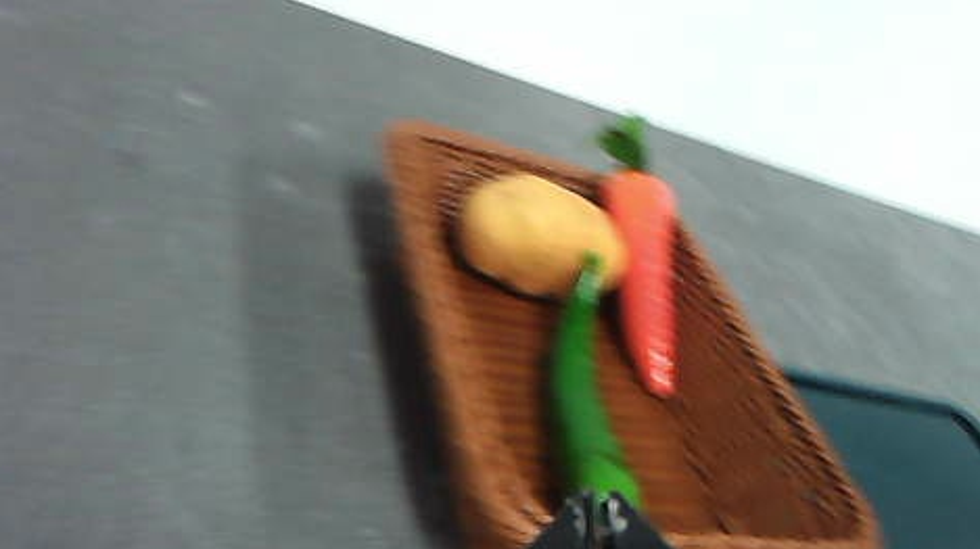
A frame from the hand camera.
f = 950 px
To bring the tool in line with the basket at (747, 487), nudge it right.
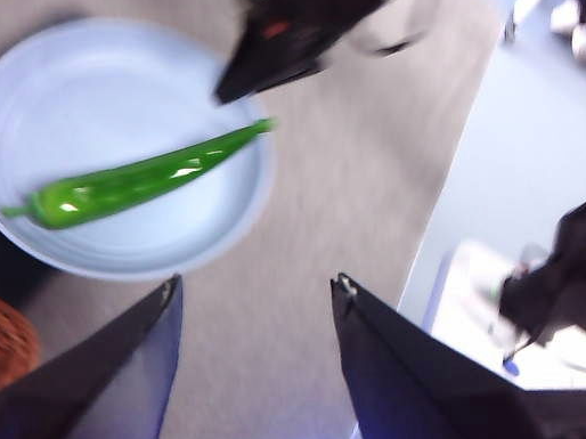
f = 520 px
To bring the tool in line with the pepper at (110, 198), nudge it left.
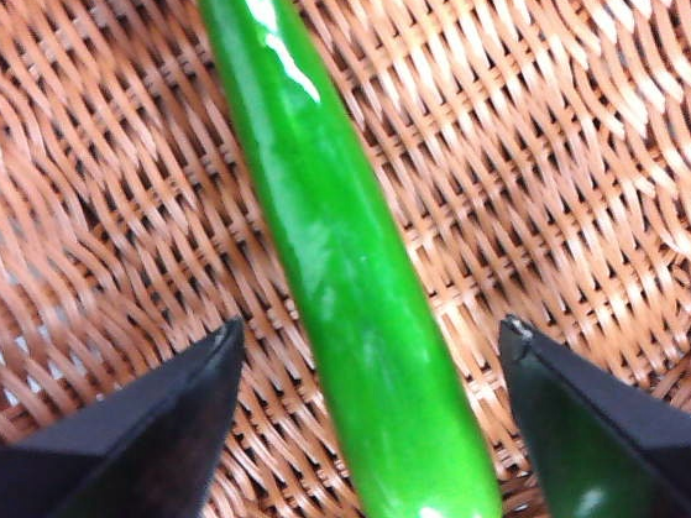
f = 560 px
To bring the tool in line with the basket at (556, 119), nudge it right.
